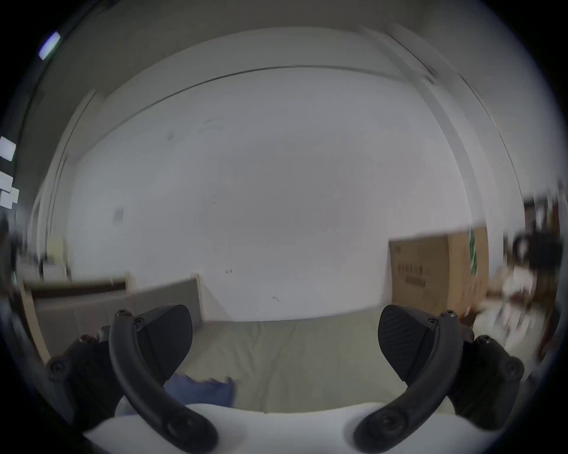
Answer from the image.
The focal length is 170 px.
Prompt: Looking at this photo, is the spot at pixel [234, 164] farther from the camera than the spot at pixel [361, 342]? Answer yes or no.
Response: Yes

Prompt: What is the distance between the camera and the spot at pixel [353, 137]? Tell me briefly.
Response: That's 4.3 ft.

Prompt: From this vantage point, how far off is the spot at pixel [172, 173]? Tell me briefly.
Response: I'd estimate 4.2 ft.

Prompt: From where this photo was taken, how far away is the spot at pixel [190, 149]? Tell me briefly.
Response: Estimated at 4.3 ft.

